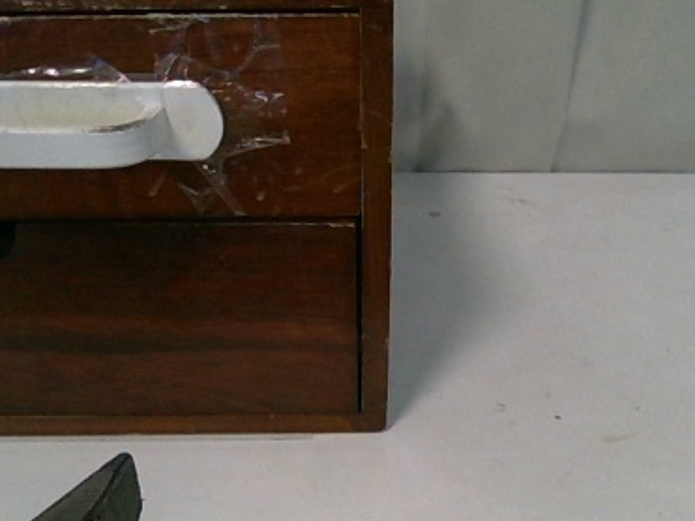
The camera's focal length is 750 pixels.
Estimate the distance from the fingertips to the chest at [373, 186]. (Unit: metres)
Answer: 0.214
